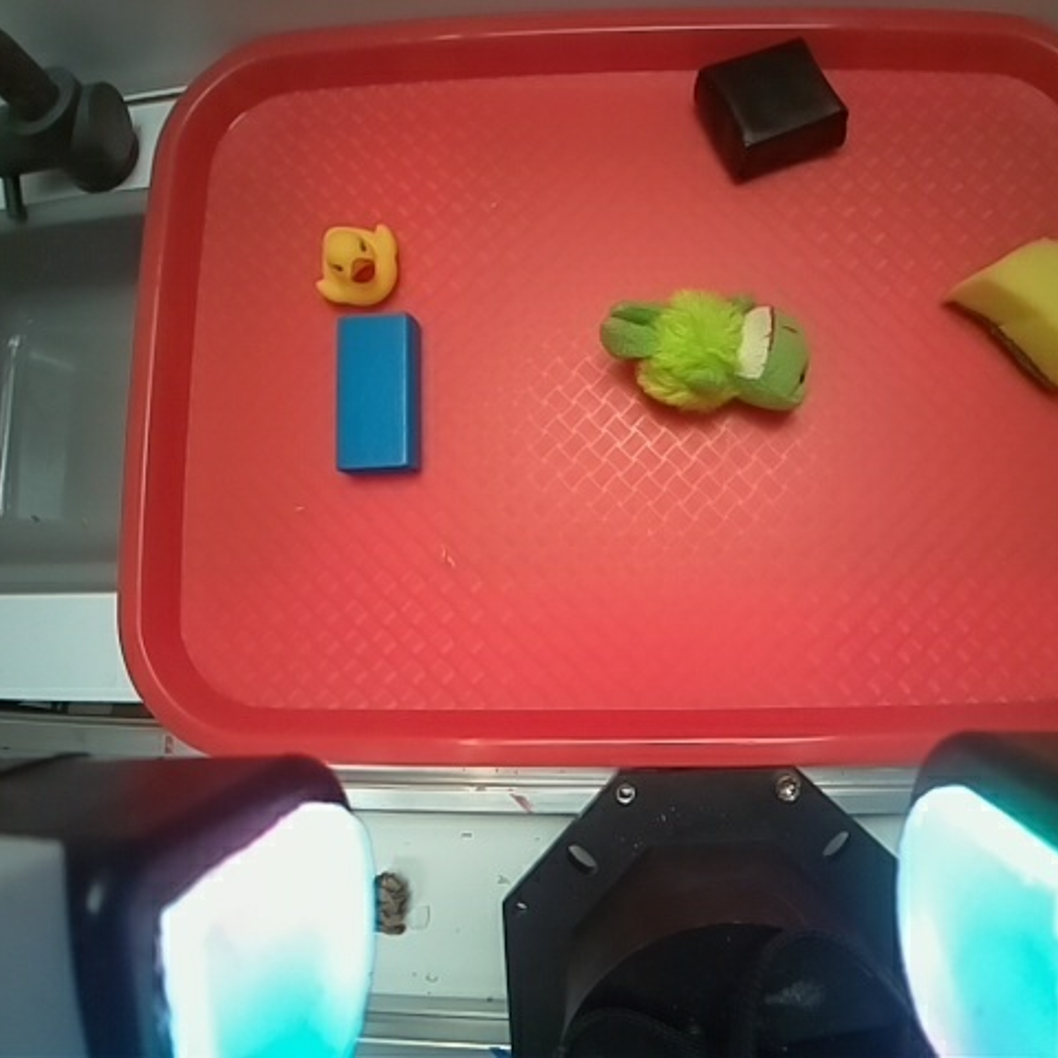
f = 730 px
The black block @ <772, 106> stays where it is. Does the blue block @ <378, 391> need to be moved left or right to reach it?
right
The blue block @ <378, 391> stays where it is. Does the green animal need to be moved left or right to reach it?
left
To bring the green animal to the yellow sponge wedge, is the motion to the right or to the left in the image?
right
